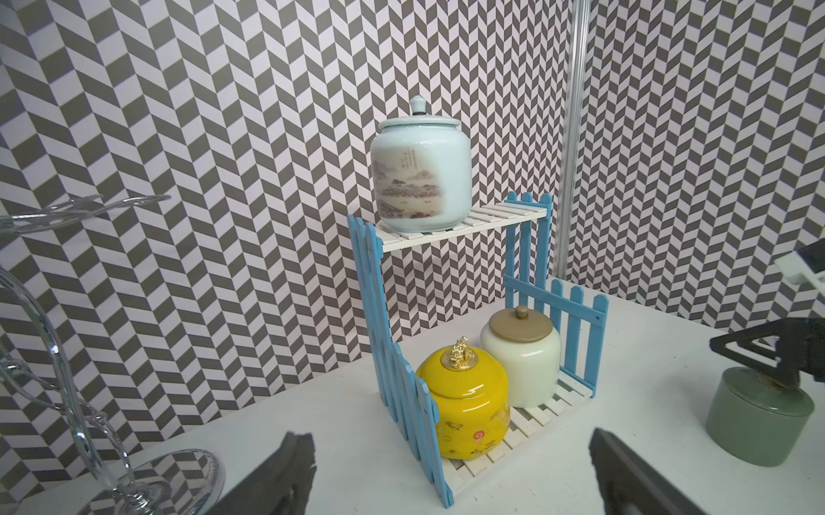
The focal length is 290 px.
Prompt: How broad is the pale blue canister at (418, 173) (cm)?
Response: 11.9 centimeters.

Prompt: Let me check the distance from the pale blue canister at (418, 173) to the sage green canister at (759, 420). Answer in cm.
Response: 48.1 centimeters.

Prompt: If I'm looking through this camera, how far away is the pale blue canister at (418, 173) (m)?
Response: 0.313 meters.

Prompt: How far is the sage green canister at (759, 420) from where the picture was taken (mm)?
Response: 340 millimeters.

